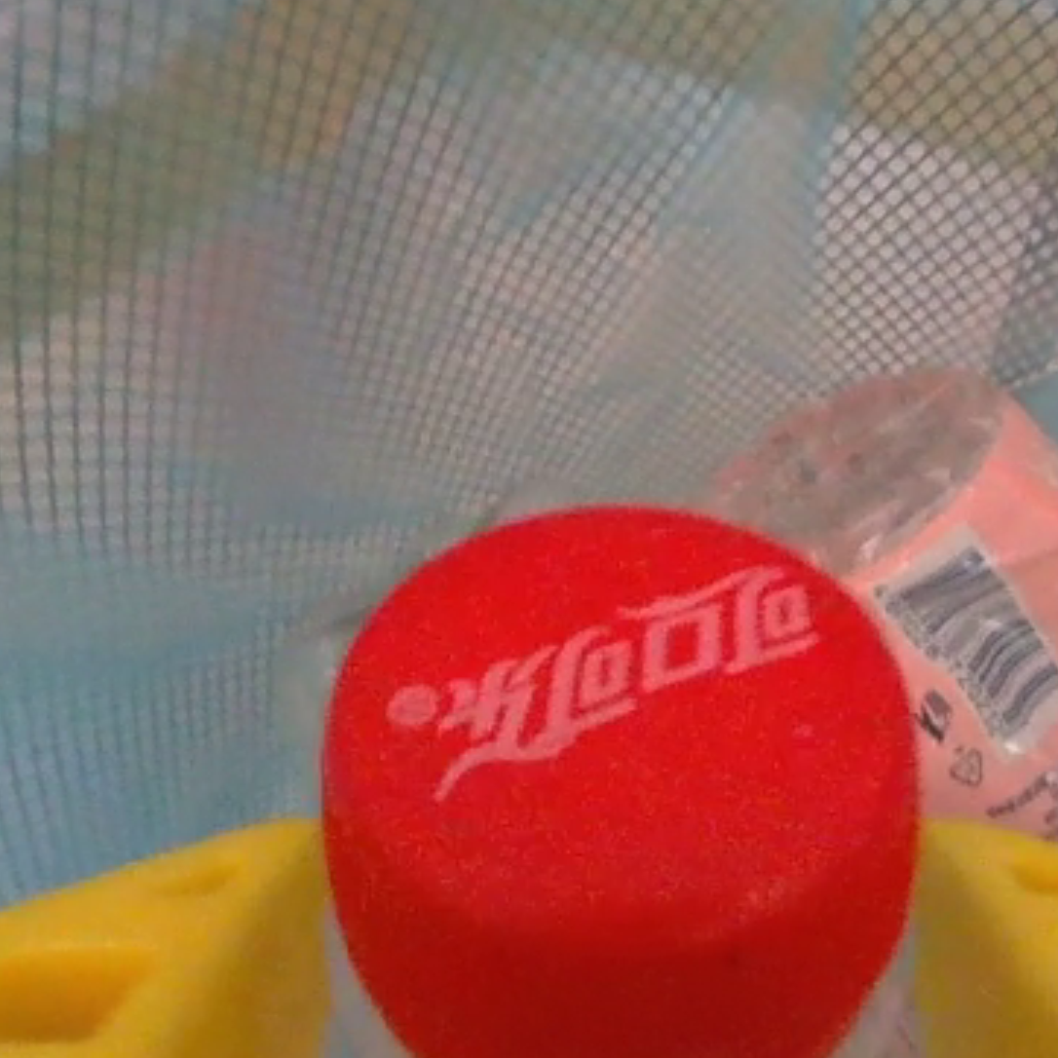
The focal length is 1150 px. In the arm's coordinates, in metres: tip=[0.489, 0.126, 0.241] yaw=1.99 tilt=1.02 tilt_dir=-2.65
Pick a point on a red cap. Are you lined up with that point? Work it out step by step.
Red cap: pixel (621, 796)
Where the gripper would land if lowered vertically: (621, 882)
Error right in the picture: about 0.002 m
Error up in the picture: about 0.000 m
Picture right, in the arm's axes = (cos(yaw), sin(yaw)) = (cos(1.99), sin(1.99)) = (-0.407, 0.913)
Picture up, in the arm's axes = (-sin(yaw), cos(yaw)) = (-0.913, -0.407)
Move = error right * picture right + error up * picture up = 0.002 * (-0.407, 0.913) + 0.000 * (-0.913, -0.407) = (-0.001, 0.002) m
New position = tip + move = (0.489, 0.126) + (-0.001, 0.002) = (0.488, 0.128) m
Length of the move = sqrt((-0.001)^2 + 0.002^2) = 0.002 m
Lined up (within 0.02 m)? 0.002 < 0.02, so yes
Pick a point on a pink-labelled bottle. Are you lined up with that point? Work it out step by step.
Pink-labelled bottle: pixel (1009, 621)
Where the gripper would land if lowered vertically: (621, 882)
Error right in the picture: about 0.047 m
Error up in the picture: about 0.041 m
Picture right, in the arm's axes = (cos(yaw), sin(yaw)) = (cos(1.99), sin(1.99)) = (-0.407, 0.913)
Picture up, in the arm's axes = (-sin(yaw), cos(yaw)) = (-0.913, -0.407)
Move = error right * picture right + error up * picture up = 0.047 * (-0.407, 0.913) + 0.041 * (-0.913, -0.407) = (-0.057, 0.026) m
New position = tip + move = (0.489, 0.126) + (-0.057, 0.026) = (0.432, 0.152) m
Length of the move = sqrt((-0.057)^2 + 0.026^2) = 0.063 m
Lined up (within 0.02 m)? 0.063 >= 0.02, so no
